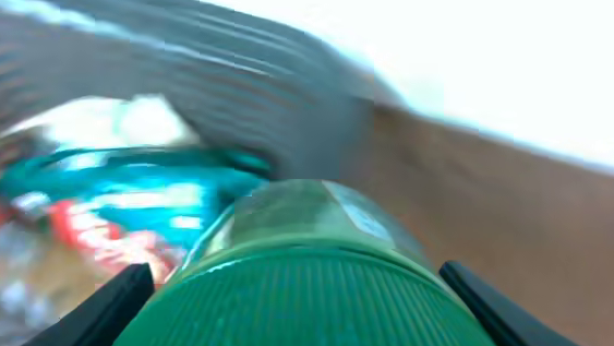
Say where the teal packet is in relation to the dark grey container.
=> The teal packet is inside the dark grey container.
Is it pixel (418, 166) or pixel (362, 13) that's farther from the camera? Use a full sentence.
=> From the camera's viewpoint, the farther of pixel (418, 166) and pixel (362, 13) is pixel (418, 166).
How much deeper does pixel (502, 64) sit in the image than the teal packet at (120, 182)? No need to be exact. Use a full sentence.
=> Depth-wise, pixel (502, 64) exceeds the teal packet at (120, 182) by 141 mm.
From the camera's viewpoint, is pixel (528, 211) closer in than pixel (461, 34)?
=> No.
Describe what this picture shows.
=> A blurry close-up shows a ridged green lid between dark gripper fingers, with a dark grey container holding shiny teal, red and white items behind it, next to a brown surface.
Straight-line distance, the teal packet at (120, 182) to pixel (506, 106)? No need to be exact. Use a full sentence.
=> The 3D distance between the teal packet at (120, 182) and pixel (506, 106) comes to 521 mm.
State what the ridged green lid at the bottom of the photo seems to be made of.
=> It seems to be made of plastic.
